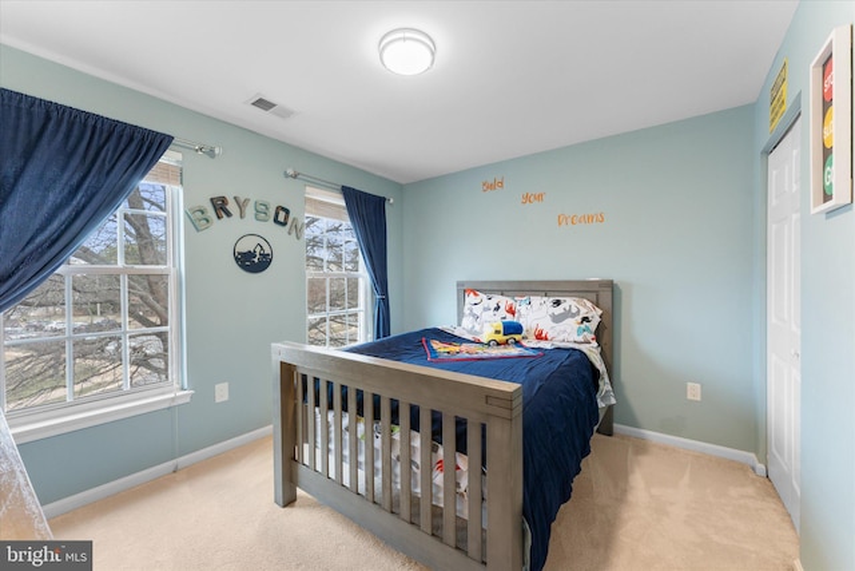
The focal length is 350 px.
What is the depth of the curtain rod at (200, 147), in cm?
226.2
